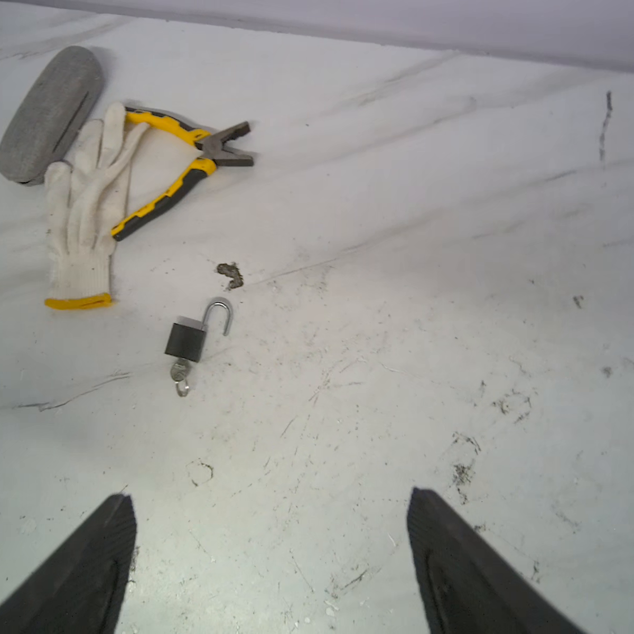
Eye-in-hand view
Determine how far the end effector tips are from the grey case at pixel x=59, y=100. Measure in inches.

Looks like 17.5 in.

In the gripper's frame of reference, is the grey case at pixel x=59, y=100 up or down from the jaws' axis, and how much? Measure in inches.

It's 4.0 in up in the gripper's frame.

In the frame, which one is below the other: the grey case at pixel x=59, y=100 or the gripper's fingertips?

The gripper's fingertips appear below the grey case at pixel x=59, y=100 in the frame.

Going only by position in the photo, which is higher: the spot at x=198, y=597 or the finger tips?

In the photo, the finger tips appear higher than the spot at x=198, y=597.

